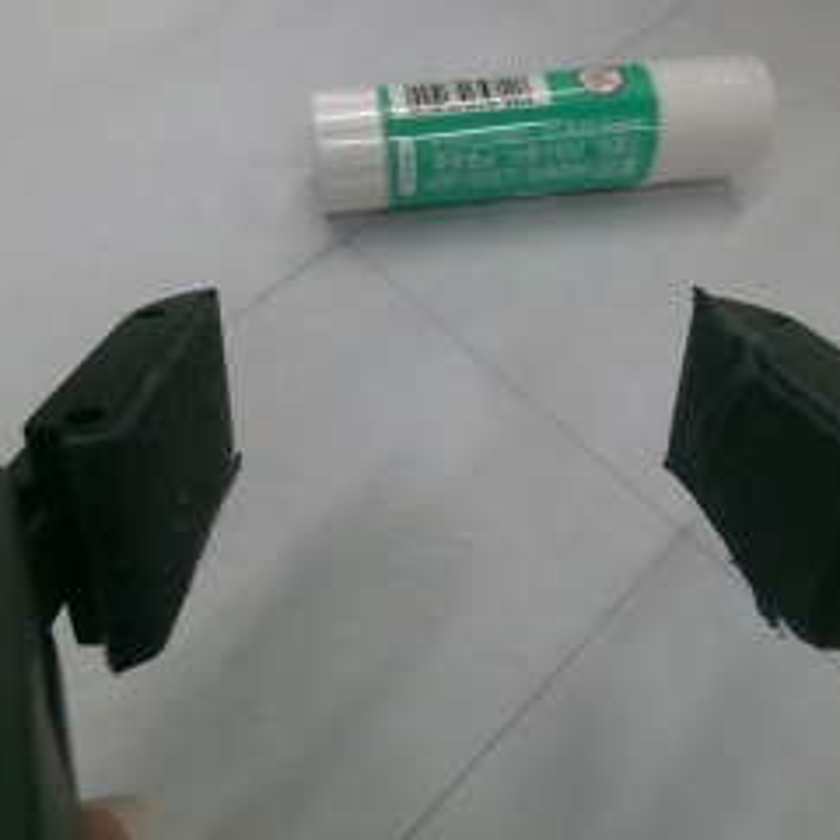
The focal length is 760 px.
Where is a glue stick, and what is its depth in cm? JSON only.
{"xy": [488, 138], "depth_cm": 15.3}
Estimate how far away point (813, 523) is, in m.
0.076
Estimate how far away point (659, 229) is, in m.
0.169
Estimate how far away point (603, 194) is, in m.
0.174
